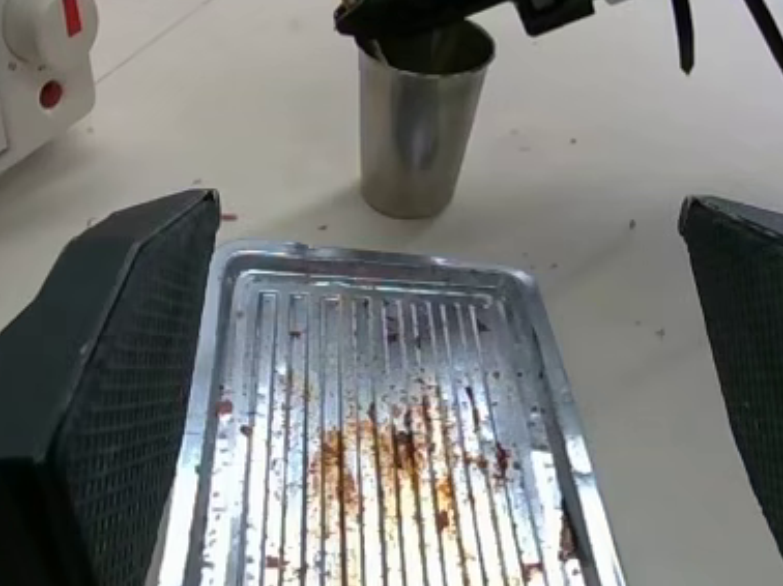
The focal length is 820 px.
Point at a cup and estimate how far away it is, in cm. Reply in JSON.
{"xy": [423, 81], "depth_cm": 33.3}
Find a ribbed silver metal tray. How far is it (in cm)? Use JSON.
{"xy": [386, 502], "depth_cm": 25.8}
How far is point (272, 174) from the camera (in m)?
0.394
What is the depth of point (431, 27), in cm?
34.2
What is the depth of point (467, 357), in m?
0.307
